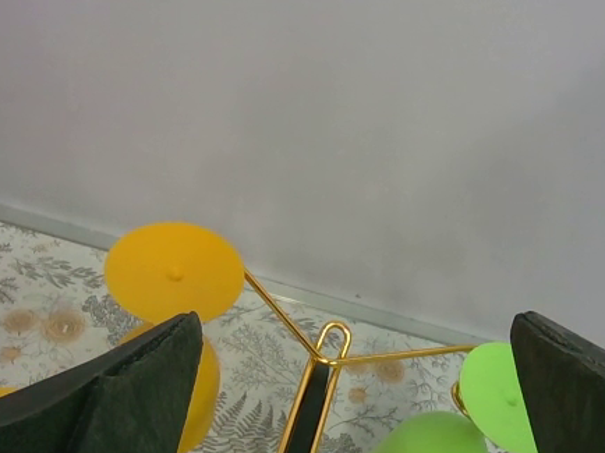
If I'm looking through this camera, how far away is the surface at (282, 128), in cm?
I'd say 53.5 centimetres.
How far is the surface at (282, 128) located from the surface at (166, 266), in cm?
Around 25.5 centimetres, point to point.
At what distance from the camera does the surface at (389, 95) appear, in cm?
About 48.8 centimetres.
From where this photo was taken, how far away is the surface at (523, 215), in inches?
It's 21.8 inches away.
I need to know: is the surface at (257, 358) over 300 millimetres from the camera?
Yes
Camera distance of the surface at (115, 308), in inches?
I'd say 24.3 inches.
